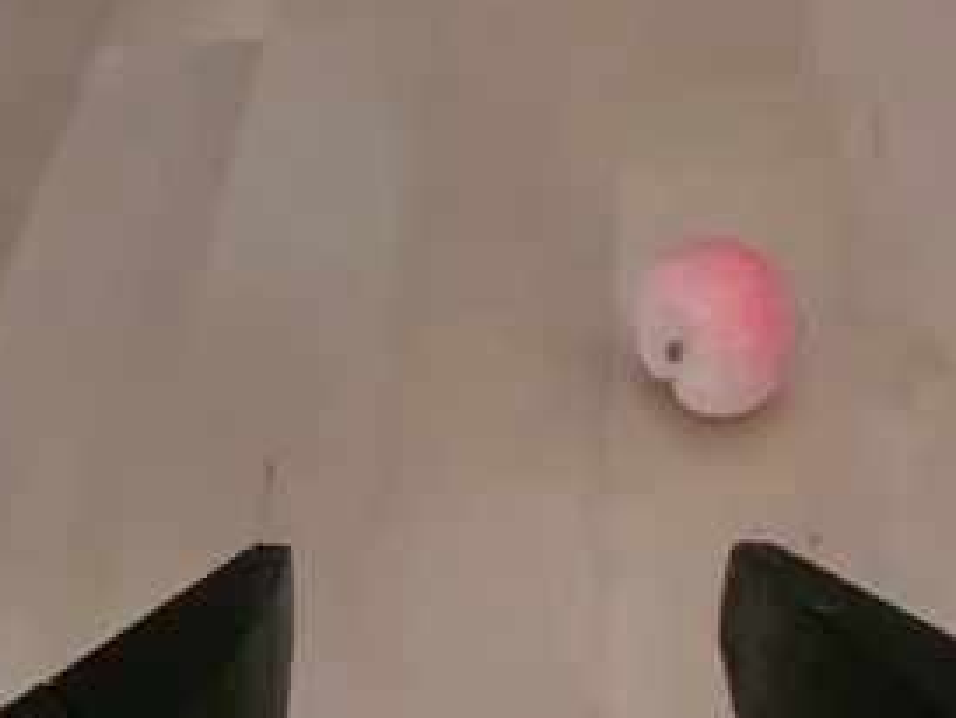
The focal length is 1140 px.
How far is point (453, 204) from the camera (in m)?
0.257
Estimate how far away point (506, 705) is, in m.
0.190
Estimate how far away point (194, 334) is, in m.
0.244
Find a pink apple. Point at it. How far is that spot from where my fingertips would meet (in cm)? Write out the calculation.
Where the fingertips would meet: pixel (518, 608), depth ≈ 11.0 cm
Pink apple: pixel (719, 327), depth ≈ 20.3 cm
Ahead = object depth - fingertip depth = 20.3 - 11.0 = 9.3 cm
Right of the fingertips ≈ 4.5 cm
Down from the fingertips ≈ -3.4 cm
Total distance = sqrt(ahead^2 + right^2 + down^2) = sqrt(9.3^2 + 4.5^2 + (-3.4)^2) = 10.9 cm
